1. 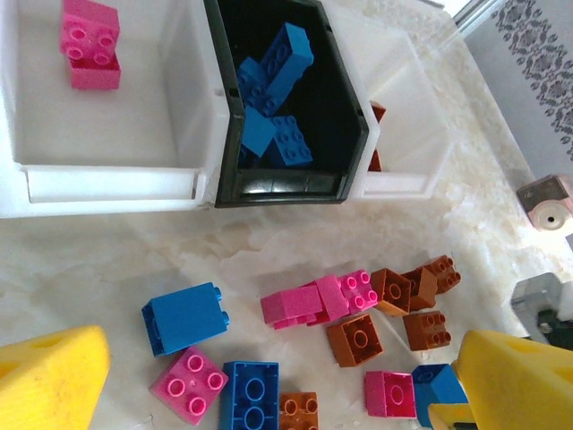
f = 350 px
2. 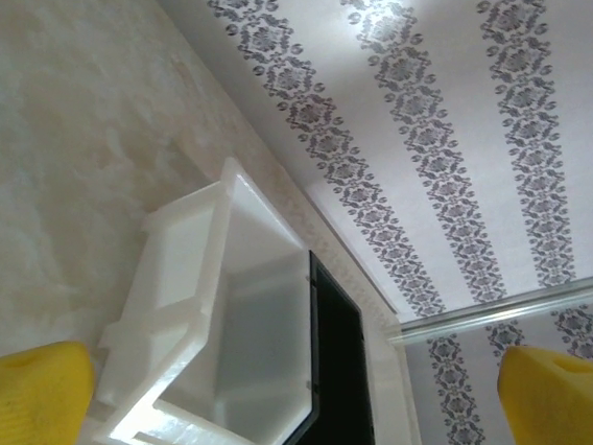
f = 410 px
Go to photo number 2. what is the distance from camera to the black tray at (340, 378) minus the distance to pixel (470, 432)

-418 millimetres

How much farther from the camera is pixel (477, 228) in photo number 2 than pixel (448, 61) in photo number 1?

138 millimetres

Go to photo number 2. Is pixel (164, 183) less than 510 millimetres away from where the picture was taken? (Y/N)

Y

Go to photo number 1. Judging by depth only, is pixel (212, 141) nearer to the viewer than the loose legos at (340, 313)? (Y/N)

Y

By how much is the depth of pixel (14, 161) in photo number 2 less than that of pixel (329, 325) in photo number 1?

58 millimetres

